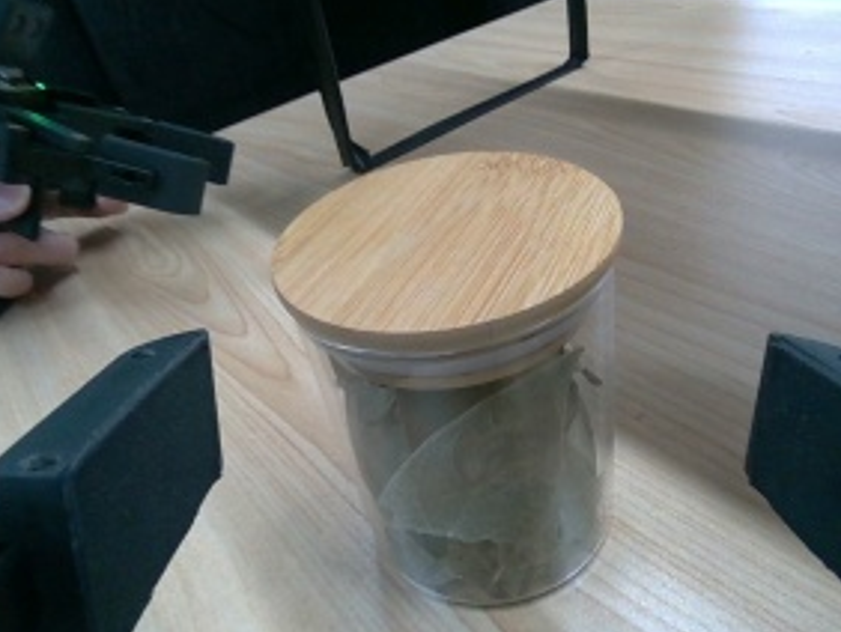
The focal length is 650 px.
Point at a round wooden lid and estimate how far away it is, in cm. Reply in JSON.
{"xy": [445, 251], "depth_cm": 11.6}
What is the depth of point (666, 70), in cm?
41.5
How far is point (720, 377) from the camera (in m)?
0.195
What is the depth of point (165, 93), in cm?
113.7
